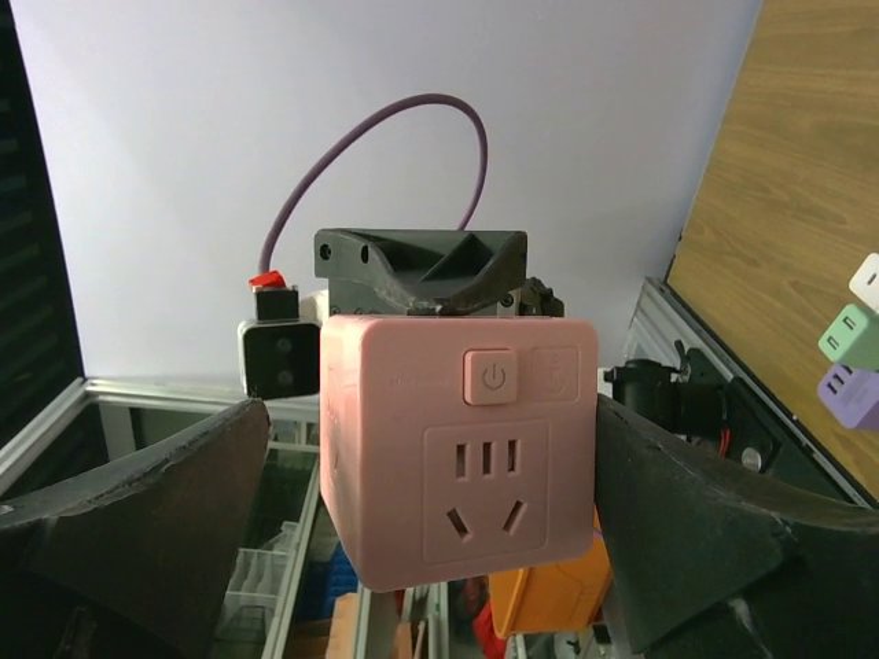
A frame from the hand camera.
**Question:** Which side edge, right or left, would the plug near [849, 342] leave the frame through if it took the longest horizontal path out?
**Answer:** Left.

**Question:** If the pink square socket block near [459, 419] were moved halfway toward the plug, would it then be right of the plug in the camera's view?
**Answer:** No.

**Question:** Suppose one were moved onto the camera's line of sight to the other, both keeping their distances. Which of the plug or the pink square socket block near [459, 419] would do the blocking?
**Answer:** The pink square socket block.

**Question:** Under the convention that brightness falls off with distance from the lens in a depth image, which object shows up more dimly, the plug or the pink square socket block near [459, 419]?
**Answer:** The plug.

